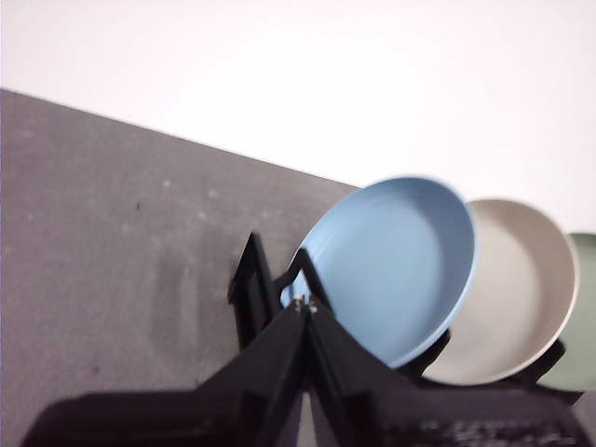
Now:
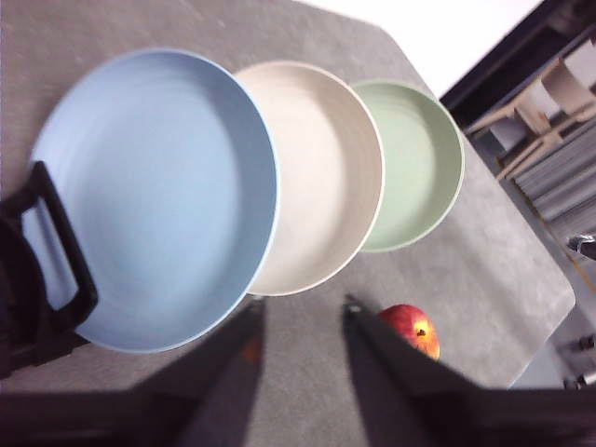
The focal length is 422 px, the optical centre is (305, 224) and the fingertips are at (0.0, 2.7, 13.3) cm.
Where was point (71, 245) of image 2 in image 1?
[321, 289]
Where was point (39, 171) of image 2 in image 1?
[302, 252]
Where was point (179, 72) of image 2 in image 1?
[401, 193]
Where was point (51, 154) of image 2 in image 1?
[311, 246]
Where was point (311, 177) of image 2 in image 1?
[505, 287]
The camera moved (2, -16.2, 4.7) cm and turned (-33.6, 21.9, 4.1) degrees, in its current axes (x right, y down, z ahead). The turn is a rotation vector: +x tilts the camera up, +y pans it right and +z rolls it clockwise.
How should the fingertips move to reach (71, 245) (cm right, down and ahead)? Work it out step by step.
Same point in image 1: (321, 289)
Lens distortion: small
Without the rotation = (321, 289) rotated by (33.6, -21.9, -4.1) degrees = (137, 26)
Shift in y = 26 − 245 = -219 px
Pixels from centre = 26 − 224 = -198 px
Depth = (focal length × move down − pixels from centre × move ahead) / shift = (422 × (-16.2) − (-198) × 4.7) / (-219) = (-6836.4 − (-930.6)) / (-219) = -5905.8 / (-219) = 27.0 cm
Right of the camera ≈ -14.8 cm
Down from the camera ≈ 1.3 cm
Offset = (right, down, depth) − fingertips = (-14.8, 1.3, 27.0) − (0.0, 2.7, 13.3) = (-14.8, -1.4, 13.7) cm
Between the fingers? no
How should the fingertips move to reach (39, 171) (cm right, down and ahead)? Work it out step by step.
Same point in image 1: (302, 252)
Lens distortion: small
Without the rotation = (302, 252) rotated by (33.6, -21.9, -4.1) degrees = (104, -24)
Shift in y = -24 − 171 = -195 px
Pixels from centre = -24 − 224 = -248 px
Depth = (focal length × move down − pixels from centre × move ahead) / shift = (422 × (-16.2) − (-248) × 4.7) / (-195) = (-6836.4 − (-1165.6)) / (-195) = -5670.8 / (-195) = 29.1 cm
Right of the camera ≈ -18.2 cm
Down from the camera ≈ -3.6 cm
Offset = (right, down, depth) − fingertips = (-18.2, -3.6, 29.1) − (0.0, 2.7, 13.3) = (-18.2, -6.3, 15.8) cm
Between the fingers? no
